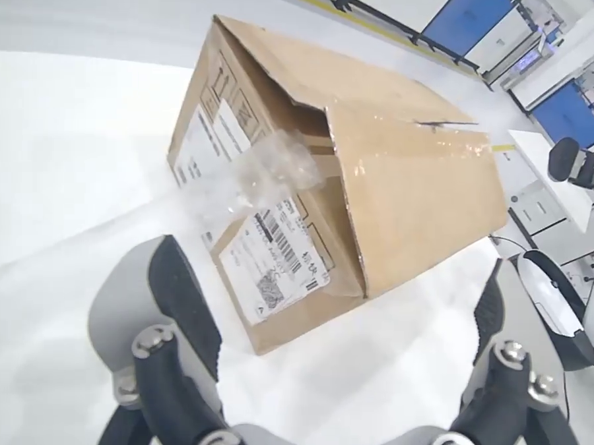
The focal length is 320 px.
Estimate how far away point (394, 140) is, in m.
0.230
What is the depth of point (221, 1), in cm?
167.7
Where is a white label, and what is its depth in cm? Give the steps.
Location: (273, 266)
Opposite edges: (249, 218), (291, 304)
Size in pixels = sqrt((291 - 249)**2 + (304 - 218)**2) = 96 px
Actual size ~ 7.3 cm
Depth = focal length * actual size / size in pixels = 320 * 7.3 / 96 = 24.3 cm
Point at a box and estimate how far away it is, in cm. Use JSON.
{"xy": [405, 188], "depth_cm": 22.9}
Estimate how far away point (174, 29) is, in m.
1.335
